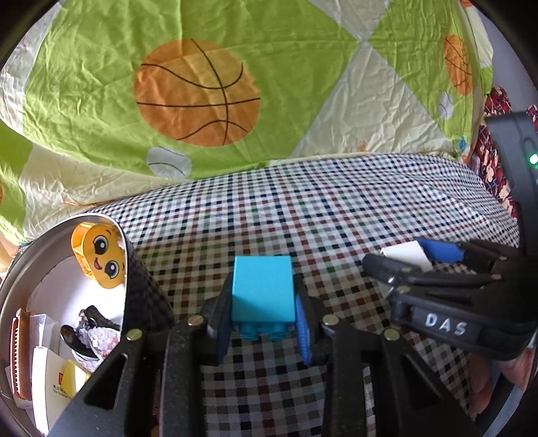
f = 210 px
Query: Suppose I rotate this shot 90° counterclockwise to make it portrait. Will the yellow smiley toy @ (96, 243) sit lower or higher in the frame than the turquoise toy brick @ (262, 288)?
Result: lower
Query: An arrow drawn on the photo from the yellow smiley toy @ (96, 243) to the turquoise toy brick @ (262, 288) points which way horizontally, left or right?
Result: right
